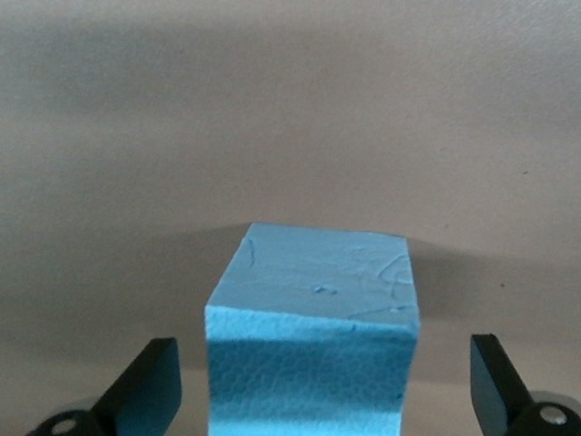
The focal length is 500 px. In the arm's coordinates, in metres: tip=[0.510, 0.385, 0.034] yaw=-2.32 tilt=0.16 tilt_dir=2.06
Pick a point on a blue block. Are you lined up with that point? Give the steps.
Blue block: at (311, 312)
Where the gripper would land: (325, 346)
Offset right in the picture ~ 0.000 m
Offset up in the picture ~ 0.028 m
Picture right, in the arm's axes = (cos(yaw), sin(yaw)) = (cos(-2.32), sin(-2.32)) = (-0.681, -0.732)
Picture up, in the arm's axes = (-sin(yaw), cos(yaw)) = (0.732, -0.681)
Move = offset right * picture right + offset up * picture up = 0.000 * (-0.681, -0.732) + 0.028 * (0.732, -0.681) = (0.020, -0.019) m
Goal = tip + move = (0.510, 0.385) + (0.020, -0.019) = (0.530, 0.366) m
Length of the move = sqrt(0.020**2 + (-0.019)**2) = 0.028 m
Lined up (within 0.02 m)? 0.028 >= 0.02, so no
